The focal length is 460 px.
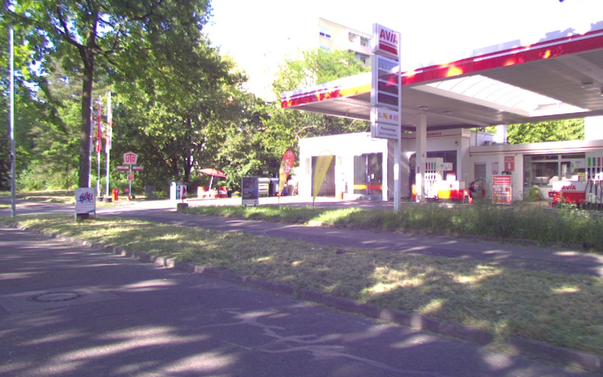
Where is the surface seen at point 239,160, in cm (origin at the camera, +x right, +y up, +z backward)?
(-482, 215, -3576)

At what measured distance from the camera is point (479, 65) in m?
13.8

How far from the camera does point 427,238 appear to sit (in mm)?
10984

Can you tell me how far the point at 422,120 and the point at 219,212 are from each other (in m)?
10.9

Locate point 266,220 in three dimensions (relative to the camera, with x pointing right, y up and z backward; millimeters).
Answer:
(-1232, -1088, -16155)

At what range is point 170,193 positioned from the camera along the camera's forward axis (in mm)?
38857

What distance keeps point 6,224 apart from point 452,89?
18.1m

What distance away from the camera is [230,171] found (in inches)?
1394

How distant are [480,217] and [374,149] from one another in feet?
58.5

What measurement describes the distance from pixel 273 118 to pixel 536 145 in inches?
841

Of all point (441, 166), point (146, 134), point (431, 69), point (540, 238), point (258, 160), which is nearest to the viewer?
point (540, 238)

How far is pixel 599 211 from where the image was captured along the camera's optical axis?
9.72 m

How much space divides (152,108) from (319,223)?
73.1 feet

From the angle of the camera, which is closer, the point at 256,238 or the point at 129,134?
the point at 256,238

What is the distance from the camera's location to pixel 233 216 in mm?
17880

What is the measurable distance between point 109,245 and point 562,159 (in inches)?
1055

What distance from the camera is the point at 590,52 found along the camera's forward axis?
12525 mm

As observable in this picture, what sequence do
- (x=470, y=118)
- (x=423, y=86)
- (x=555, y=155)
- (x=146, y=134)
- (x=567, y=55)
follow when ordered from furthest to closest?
1. (x=146, y=134)
2. (x=555, y=155)
3. (x=470, y=118)
4. (x=423, y=86)
5. (x=567, y=55)

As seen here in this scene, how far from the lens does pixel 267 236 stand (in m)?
11.3

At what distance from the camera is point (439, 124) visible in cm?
2922

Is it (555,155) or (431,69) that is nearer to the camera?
(431,69)

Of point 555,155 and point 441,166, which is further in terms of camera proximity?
point 555,155

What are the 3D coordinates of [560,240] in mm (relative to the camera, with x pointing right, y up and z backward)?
(5806, -1124, -9926)
